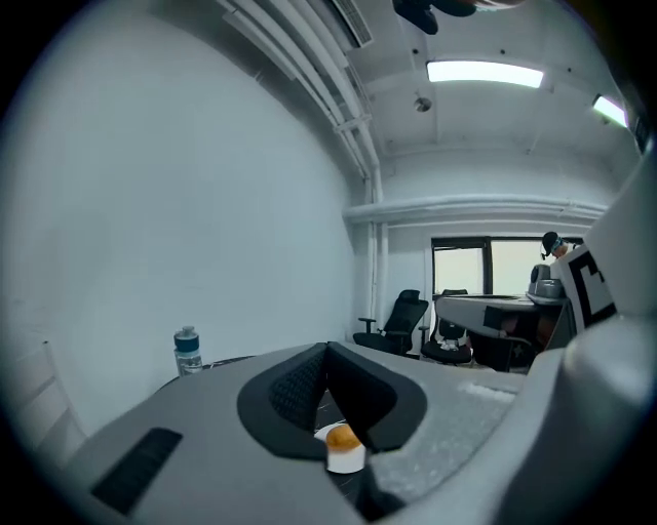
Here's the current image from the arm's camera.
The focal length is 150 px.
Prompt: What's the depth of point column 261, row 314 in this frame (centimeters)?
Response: Its depth is about 95.6 cm.

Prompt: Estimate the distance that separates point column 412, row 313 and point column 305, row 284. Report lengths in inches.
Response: Estimated: 52.3 in.

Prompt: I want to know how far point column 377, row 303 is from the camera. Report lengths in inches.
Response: Close to 81.6 in.

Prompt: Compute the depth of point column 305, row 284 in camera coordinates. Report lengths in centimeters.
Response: Depth: 138.6 cm.

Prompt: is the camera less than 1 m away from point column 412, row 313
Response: No.

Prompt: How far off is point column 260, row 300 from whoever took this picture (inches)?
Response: The camera is 37.7 in from point column 260, row 300.

